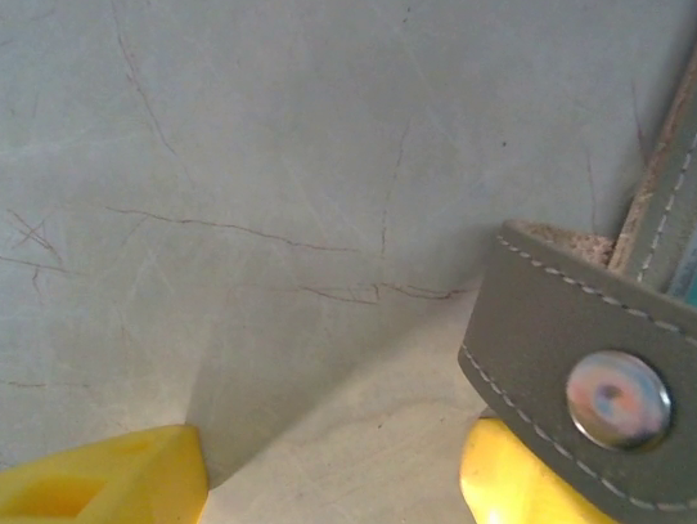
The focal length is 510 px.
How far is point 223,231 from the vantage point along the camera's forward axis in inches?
3.09

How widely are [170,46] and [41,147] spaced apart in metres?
0.026

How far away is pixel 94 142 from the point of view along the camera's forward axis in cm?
7.5

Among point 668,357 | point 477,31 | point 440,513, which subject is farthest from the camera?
point 440,513

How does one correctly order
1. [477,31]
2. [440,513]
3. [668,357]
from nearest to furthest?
[668,357]
[477,31]
[440,513]

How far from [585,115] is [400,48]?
2.8 cm

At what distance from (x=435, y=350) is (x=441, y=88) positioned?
0.134 ft

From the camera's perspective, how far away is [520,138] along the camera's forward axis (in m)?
0.073

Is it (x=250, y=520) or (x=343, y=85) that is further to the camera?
(x=250, y=520)

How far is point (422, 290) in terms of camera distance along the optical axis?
0.080 metres

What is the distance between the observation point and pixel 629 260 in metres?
0.077

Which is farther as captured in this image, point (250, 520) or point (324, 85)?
point (250, 520)

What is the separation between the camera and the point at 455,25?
6.9 cm

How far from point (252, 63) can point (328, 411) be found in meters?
0.057

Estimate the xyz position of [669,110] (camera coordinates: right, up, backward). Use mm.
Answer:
(46, 22, -71)

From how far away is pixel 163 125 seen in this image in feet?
0.243

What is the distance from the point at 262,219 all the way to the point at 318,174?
0.036ft

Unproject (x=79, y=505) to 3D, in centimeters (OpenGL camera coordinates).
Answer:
(-3.8, -3.5, -7.1)

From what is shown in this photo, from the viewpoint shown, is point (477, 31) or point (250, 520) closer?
point (477, 31)

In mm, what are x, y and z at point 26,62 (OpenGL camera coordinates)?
(-48, 29, -72)

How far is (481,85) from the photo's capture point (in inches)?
2.81

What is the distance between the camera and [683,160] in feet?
0.240

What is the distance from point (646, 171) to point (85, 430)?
10.2 centimetres
